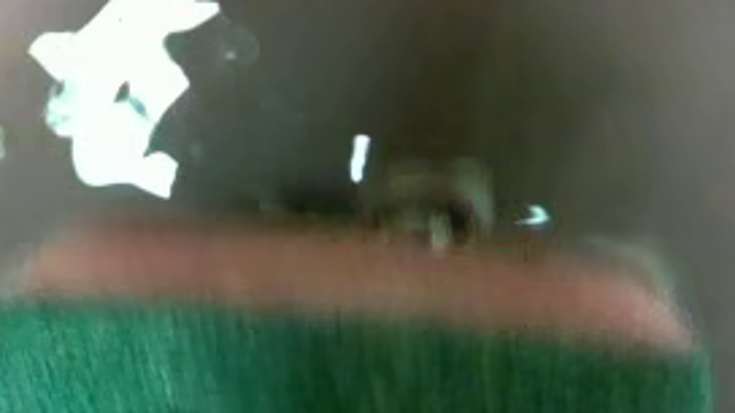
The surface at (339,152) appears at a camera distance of 0.086 metres.
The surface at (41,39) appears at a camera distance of 0.082 metres.
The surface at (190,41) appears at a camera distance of 0.083 metres.
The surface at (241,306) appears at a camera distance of 0.063 metres.
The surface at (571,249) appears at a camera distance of 0.088 metres.
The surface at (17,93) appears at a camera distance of 0.083 metres.
